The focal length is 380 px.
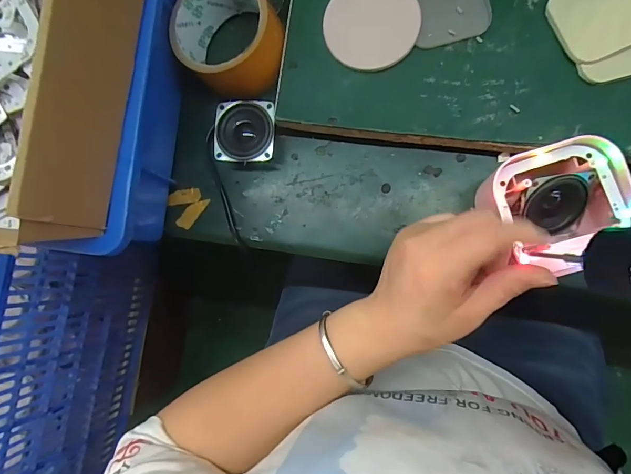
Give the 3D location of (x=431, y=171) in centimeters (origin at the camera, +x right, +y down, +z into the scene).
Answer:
(10.1, -5.7, 32.6)

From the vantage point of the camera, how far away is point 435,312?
233 mm

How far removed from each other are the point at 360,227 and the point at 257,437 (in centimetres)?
18.3

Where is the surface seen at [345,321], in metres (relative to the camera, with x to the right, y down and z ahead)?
(0.023, 0.065, 0.293)

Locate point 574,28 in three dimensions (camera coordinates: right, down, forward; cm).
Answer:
(20.1, -16.2, 28.6)

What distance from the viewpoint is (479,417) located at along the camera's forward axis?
0.267 meters

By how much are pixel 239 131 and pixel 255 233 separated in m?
0.091

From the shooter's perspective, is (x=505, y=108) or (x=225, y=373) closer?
(x=505, y=108)

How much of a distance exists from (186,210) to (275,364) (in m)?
0.162

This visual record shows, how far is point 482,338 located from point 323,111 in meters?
0.370

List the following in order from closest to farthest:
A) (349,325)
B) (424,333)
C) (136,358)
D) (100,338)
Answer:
1. (424,333)
2. (349,325)
3. (100,338)
4. (136,358)

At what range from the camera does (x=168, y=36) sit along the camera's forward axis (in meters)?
0.326

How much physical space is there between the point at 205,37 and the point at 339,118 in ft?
0.514

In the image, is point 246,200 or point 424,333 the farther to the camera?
point 246,200

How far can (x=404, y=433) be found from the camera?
0.808ft

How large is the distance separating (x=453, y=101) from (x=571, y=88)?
9.1 cm

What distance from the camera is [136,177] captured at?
11.61 inches

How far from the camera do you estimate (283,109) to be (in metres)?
0.324

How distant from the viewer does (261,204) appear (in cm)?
34.8

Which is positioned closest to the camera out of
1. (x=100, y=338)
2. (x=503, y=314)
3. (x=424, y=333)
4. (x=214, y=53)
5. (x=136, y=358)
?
(x=424, y=333)

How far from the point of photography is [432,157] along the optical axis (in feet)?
1.072

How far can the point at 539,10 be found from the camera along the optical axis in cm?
29.6
